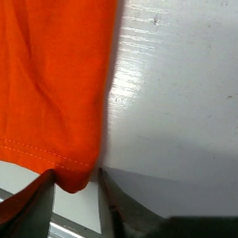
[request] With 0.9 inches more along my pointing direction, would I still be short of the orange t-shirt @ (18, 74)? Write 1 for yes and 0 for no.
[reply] 1
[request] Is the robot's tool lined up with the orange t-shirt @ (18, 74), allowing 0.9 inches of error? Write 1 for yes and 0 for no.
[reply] 0
